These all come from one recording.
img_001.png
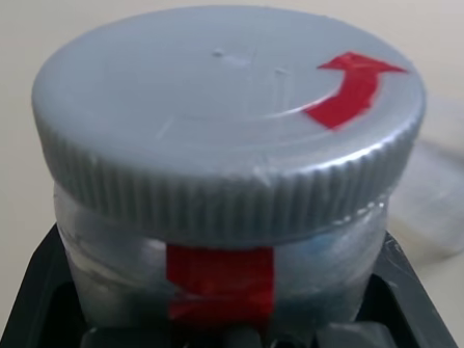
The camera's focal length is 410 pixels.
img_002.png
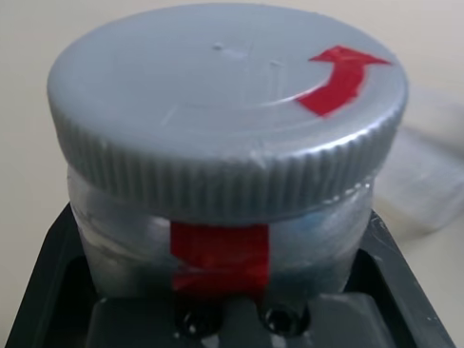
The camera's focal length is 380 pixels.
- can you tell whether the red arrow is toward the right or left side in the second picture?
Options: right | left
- right
